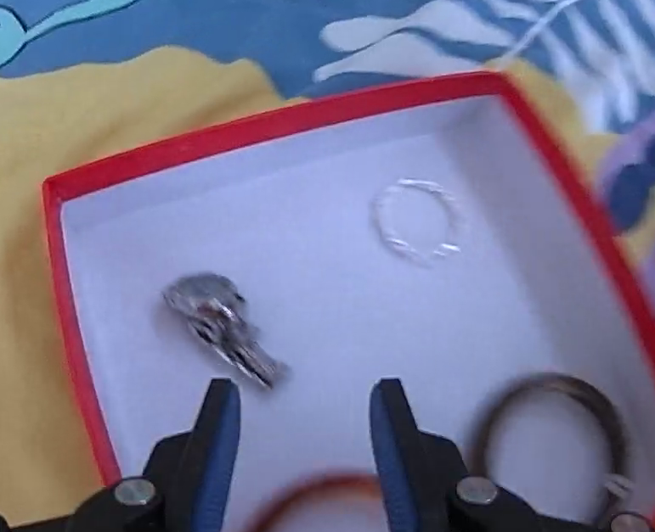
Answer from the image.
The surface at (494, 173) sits 23.5 centimeters from the camera.
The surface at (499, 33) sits 28.4 centimeters from the camera.
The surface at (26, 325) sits 17.4 centimeters from the camera.
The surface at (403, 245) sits 21.7 centimeters from the camera.
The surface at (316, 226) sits 21.3 centimeters from the camera.
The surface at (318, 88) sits 24.2 centimeters from the camera.
